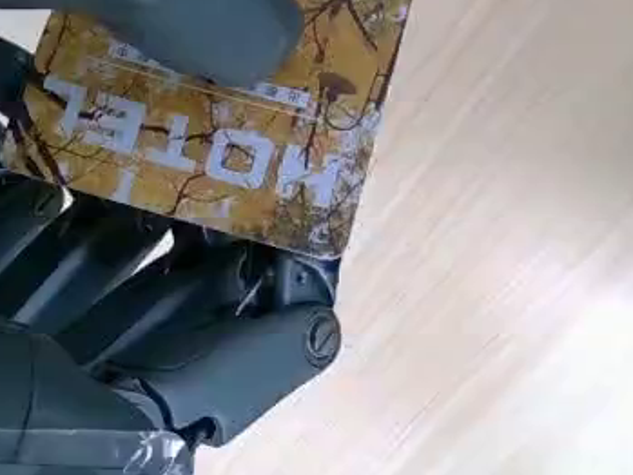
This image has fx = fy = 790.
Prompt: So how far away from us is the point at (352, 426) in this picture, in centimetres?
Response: 39.0 cm

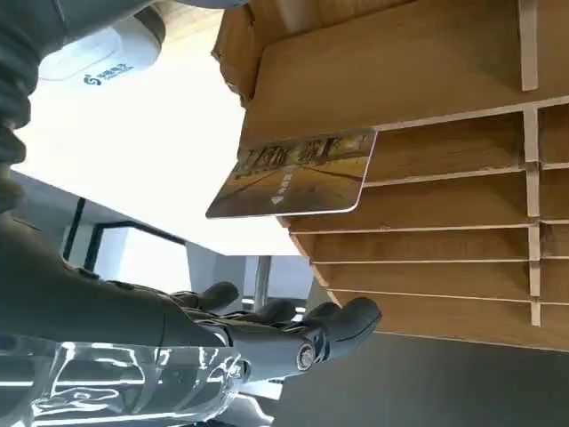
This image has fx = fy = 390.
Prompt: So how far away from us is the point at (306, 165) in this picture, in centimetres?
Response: 13.1 cm

